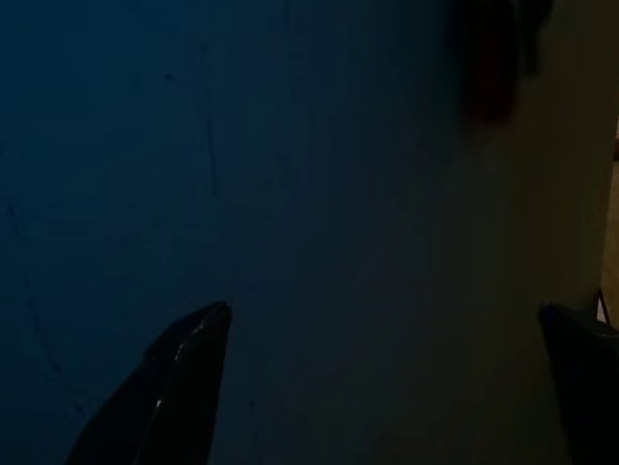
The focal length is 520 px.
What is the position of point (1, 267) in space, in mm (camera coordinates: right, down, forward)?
(-69, 8, 123)

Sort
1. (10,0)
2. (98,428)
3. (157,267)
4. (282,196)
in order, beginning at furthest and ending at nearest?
1. (282,196)
2. (157,267)
3. (10,0)
4. (98,428)

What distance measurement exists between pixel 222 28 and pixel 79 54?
4.1cm

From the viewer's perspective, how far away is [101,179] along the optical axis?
0.13 meters

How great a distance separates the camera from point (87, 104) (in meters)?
0.13

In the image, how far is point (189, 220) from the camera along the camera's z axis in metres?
0.15

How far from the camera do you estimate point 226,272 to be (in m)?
0.17

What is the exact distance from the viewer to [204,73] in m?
0.15

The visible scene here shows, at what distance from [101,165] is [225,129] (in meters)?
0.04

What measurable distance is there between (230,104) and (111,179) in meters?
0.04

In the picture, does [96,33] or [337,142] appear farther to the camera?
[337,142]

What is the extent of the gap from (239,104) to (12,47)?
0.06m

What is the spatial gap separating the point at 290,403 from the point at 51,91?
0.13m

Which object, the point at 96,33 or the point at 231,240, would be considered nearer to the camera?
the point at 96,33

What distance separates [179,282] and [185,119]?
0.151 feet

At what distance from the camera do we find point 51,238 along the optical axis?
12.8cm

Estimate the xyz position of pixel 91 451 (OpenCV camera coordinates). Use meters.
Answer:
(-0.029, 0.030, 0.071)

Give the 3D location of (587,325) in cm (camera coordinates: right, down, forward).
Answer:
(5.0, 1.6, 8.9)

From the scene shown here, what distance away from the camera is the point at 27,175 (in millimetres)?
123

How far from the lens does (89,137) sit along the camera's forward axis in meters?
0.13

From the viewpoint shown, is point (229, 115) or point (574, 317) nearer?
point (574, 317)

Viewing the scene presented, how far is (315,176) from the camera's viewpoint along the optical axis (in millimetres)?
185

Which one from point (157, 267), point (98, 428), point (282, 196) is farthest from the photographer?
point (282, 196)
